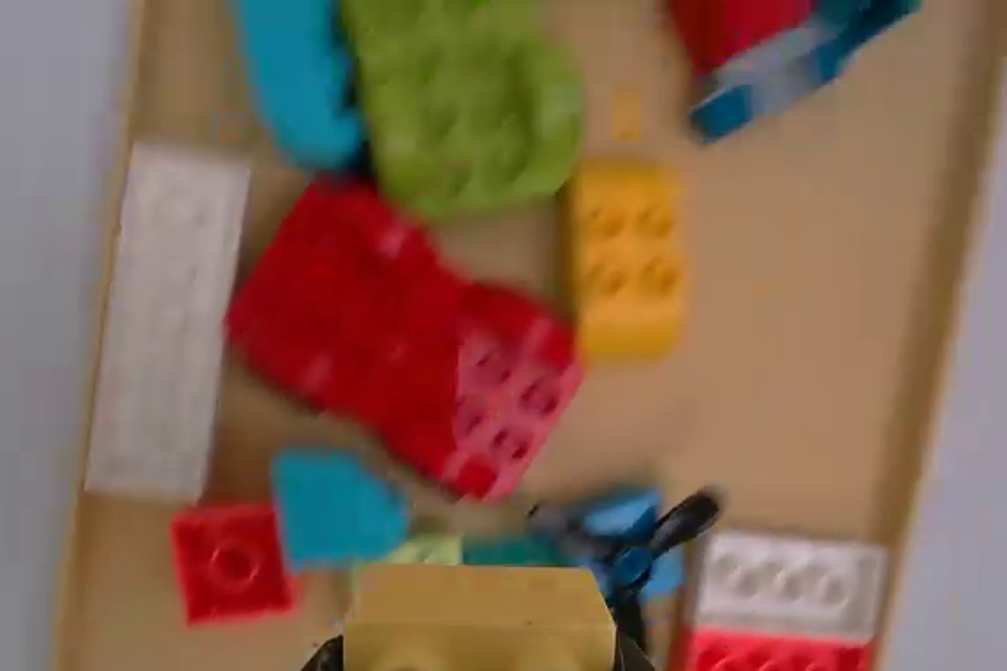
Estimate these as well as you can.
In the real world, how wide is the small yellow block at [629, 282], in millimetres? 34 mm
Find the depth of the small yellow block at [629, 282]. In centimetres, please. 20.2 cm
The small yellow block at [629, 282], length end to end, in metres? 0.058 m
